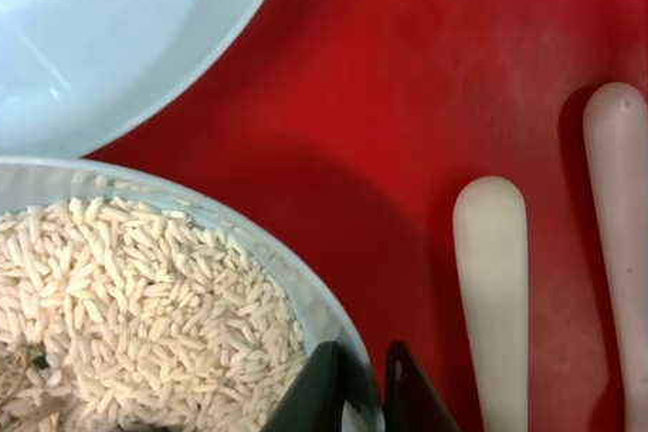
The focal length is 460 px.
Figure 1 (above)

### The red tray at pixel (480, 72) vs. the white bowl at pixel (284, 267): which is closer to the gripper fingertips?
white bowl

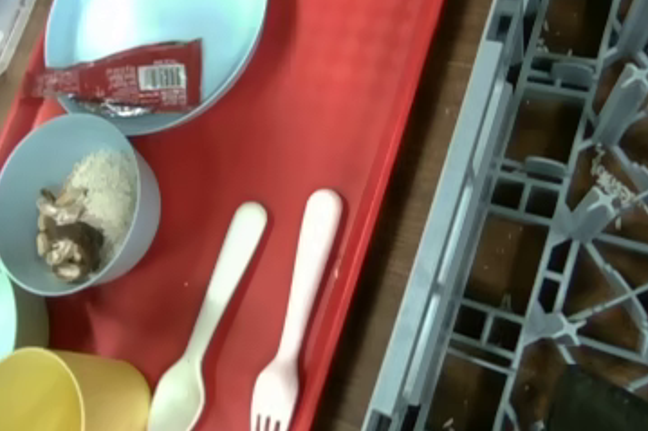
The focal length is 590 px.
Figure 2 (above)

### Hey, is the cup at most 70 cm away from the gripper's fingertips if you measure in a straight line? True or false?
true

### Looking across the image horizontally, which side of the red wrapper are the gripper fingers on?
right

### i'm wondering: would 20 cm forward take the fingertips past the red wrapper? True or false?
false

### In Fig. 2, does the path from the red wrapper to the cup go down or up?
down

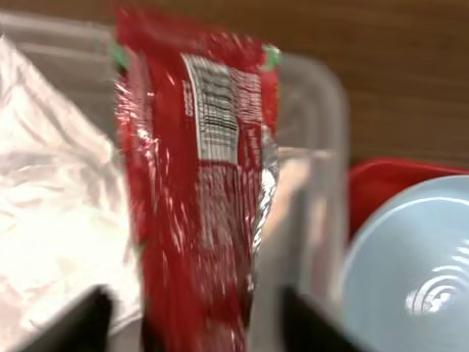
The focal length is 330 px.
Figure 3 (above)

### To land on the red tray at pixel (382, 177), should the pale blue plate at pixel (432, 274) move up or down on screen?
up

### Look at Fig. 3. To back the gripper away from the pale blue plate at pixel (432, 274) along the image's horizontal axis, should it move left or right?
left

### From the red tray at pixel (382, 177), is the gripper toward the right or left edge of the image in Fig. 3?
left

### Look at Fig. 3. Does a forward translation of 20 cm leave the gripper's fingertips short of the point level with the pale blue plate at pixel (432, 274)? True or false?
false

